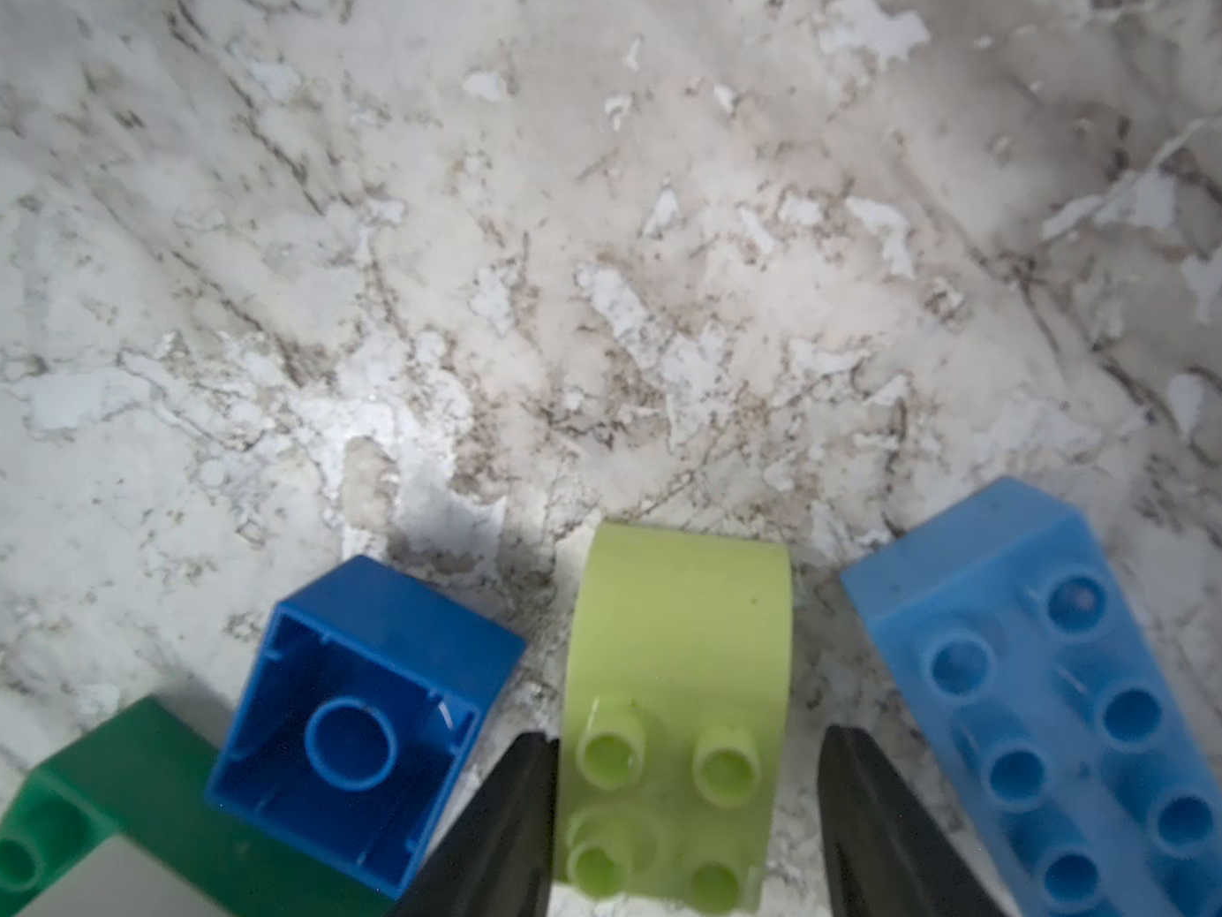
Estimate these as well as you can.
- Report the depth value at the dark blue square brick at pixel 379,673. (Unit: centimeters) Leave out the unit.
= 9
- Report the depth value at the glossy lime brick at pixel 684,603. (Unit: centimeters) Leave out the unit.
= 9
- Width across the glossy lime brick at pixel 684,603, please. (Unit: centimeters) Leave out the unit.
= 3
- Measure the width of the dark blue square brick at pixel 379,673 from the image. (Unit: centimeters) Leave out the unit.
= 3
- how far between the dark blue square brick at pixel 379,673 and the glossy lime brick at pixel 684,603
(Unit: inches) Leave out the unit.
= 2
